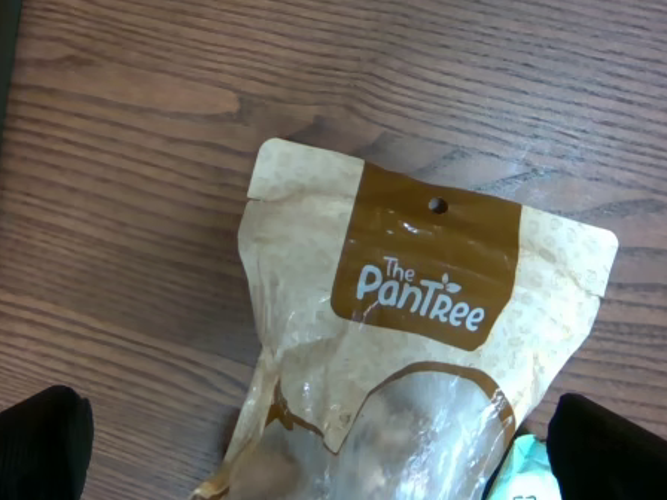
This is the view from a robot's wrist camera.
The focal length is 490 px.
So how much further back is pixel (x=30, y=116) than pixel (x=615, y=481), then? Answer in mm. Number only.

147

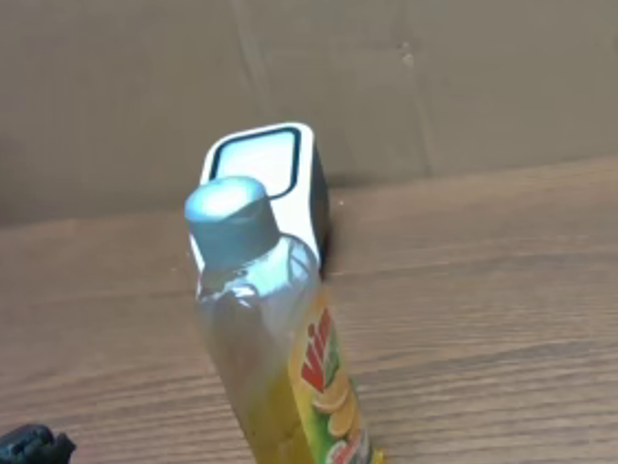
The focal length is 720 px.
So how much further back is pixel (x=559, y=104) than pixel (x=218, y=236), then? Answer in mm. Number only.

306

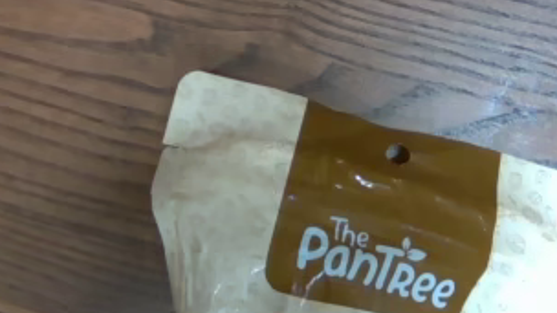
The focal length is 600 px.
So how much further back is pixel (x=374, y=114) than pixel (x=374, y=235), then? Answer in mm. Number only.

30

